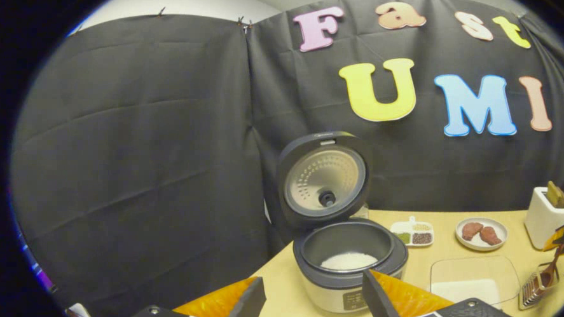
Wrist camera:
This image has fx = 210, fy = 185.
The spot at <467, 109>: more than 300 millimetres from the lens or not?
yes
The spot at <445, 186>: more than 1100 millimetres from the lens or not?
no
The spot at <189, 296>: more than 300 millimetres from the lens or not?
yes
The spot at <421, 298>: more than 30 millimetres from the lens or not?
yes
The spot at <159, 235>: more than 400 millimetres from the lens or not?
yes
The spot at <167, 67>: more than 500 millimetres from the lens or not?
yes
